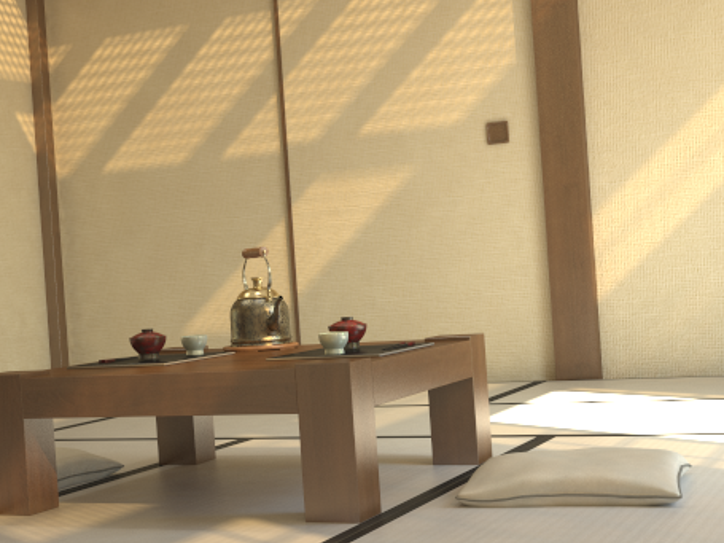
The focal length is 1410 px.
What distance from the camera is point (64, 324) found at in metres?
7.51

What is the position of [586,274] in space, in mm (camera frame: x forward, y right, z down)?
(6429, 982, 15)

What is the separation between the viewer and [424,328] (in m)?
6.79

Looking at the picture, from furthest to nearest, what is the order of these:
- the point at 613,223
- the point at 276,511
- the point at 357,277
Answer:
the point at 357,277 > the point at 613,223 > the point at 276,511

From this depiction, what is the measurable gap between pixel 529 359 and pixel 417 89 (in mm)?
1365

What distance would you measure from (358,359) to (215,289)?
412 cm

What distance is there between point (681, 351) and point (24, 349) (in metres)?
3.27

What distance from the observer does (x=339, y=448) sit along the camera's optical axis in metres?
3.09

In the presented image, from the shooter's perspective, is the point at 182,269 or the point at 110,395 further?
the point at 182,269

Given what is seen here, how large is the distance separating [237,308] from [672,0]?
313cm

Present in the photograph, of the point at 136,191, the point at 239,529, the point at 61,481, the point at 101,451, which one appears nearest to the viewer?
the point at 239,529

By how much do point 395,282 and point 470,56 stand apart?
111 centimetres

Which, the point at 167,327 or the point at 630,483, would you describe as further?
the point at 167,327

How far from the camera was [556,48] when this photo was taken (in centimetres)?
646

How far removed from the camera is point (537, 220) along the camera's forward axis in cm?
659

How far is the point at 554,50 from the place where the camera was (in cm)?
646

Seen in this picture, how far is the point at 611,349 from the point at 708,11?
1.51m

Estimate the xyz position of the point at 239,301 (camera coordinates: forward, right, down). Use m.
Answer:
(4.05, -0.35, 0.09)

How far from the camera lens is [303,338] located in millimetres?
7025

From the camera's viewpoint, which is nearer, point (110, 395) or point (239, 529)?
point (239, 529)

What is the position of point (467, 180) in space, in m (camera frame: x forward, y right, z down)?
(6.70, 0.48, -0.42)

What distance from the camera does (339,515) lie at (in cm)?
309

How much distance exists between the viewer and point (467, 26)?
6684mm
